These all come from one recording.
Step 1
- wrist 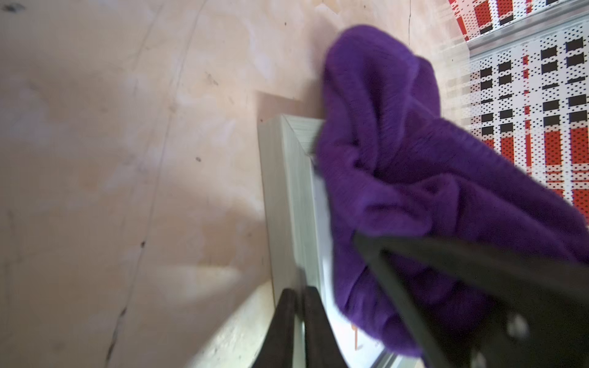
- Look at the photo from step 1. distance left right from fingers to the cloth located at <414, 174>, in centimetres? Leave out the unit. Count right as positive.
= +6.0
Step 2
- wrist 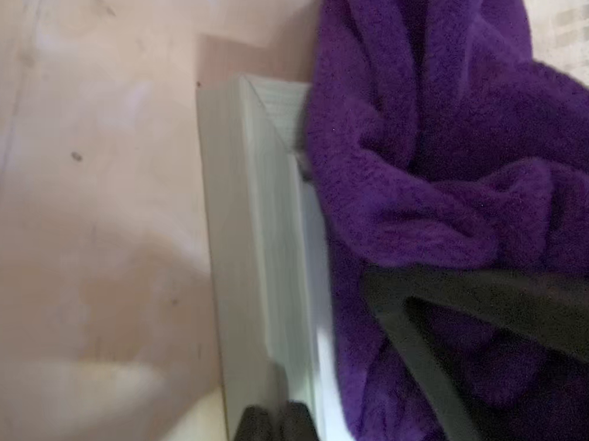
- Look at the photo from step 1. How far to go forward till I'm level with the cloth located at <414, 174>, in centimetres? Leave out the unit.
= 3.2
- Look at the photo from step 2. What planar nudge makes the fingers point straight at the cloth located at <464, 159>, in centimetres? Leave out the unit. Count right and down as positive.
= [+5.4, -4.9]
